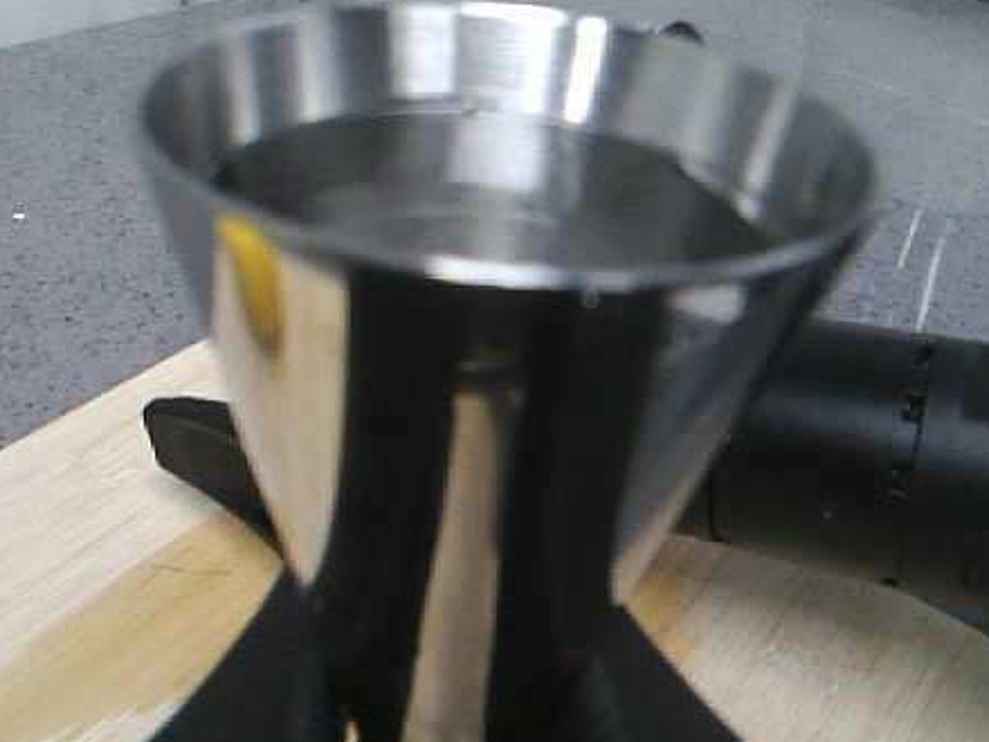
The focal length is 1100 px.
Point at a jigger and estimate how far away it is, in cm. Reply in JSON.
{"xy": [504, 248], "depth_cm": 9.9}
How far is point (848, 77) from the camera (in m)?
0.670
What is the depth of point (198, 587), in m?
0.287
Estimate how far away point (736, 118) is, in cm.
9.4
